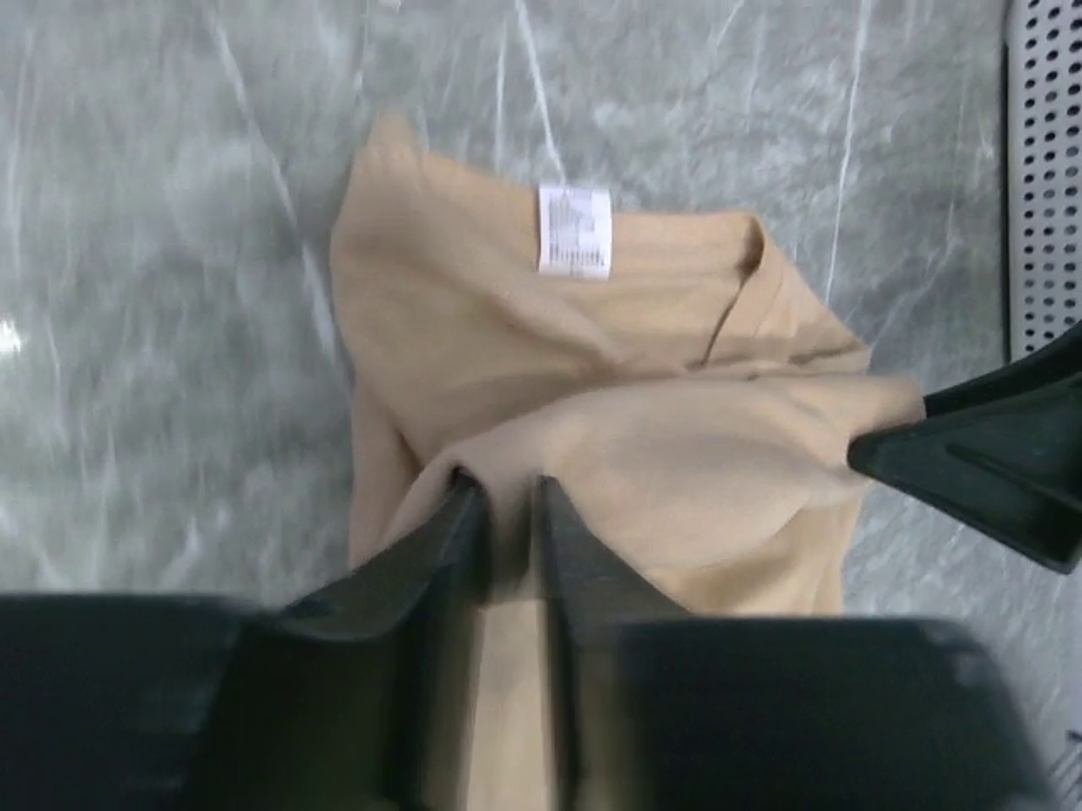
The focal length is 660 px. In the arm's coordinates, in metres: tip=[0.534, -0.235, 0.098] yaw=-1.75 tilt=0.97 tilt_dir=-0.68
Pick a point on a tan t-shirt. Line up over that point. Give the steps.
Tan t-shirt: pixel (643, 338)
Where the gripper would land: (503, 485)
Gap right in the picture: about 0.106 m
Gap up in the picture: about 0.038 m
Picture right, in the arm's axes = (cos(yaw), sin(yaw)) = (cos(-1.75), sin(-1.75)) = (-0.178, -0.984)
Picture up, in the arm's axes = (-sin(yaw), cos(yaw)) = (0.984, -0.178)
Move = gap right * picture right + gap up * picture up = 0.106 * (-0.178, -0.984) + 0.038 * (0.984, -0.178) = (0.019, -0.111) m
Goal = tip + move = (0.534, -0.235) + (0.019, -0.111) = (0.553, -0.346) m
Length of the move = sqrt(0.019^2 + (-0.111)^2) = 0.113 m
Lined up before moving (within 0.02 m)? 0.113 >= 0.02, so no
